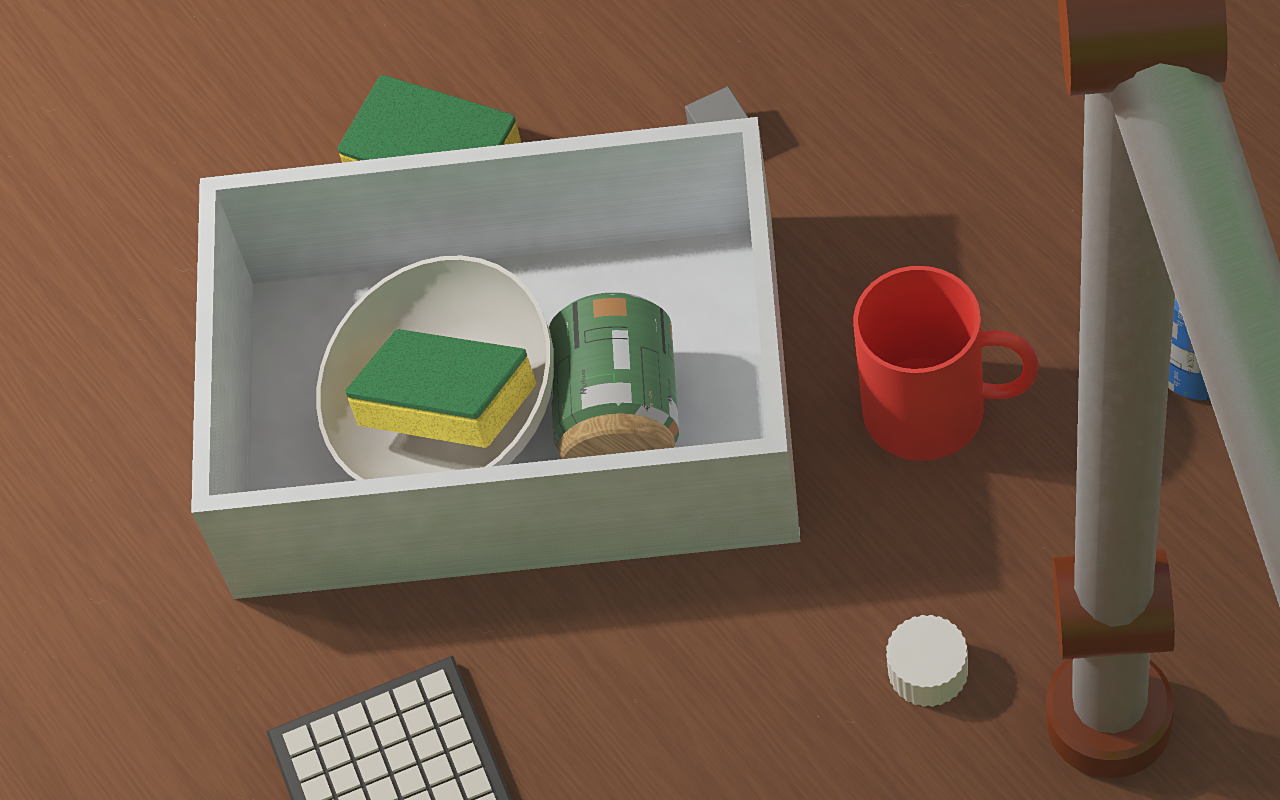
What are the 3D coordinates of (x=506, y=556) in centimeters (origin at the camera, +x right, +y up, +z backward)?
(-8.8, -10.3, -205.7)

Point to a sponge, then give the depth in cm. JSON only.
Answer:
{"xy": [441, 387], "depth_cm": 206.5}

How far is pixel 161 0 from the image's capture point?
2361mm

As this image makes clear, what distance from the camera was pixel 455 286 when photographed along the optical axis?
6.982 ft

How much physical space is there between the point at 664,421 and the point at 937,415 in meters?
0.178

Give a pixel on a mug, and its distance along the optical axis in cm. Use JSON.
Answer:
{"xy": [920, 337], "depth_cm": 209.7}

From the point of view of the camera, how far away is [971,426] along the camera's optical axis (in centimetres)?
207.3

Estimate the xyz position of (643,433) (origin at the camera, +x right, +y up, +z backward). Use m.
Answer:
(0.002, -0.022, -2.030)

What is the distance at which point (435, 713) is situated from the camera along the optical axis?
2.008 meters

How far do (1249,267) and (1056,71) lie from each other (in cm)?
94.1

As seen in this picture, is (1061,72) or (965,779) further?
(1061,72)

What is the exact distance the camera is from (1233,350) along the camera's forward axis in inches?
51.82

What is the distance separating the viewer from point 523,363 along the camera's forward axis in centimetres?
207.7

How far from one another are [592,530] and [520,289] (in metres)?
0.173

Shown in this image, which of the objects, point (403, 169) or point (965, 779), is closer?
point (965, 779)

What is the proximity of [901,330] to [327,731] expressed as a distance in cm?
46.2

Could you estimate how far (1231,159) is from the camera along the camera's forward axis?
1310 millimetres

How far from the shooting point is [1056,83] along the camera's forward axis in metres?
2.228

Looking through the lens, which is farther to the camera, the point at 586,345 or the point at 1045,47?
the point at 1045,47
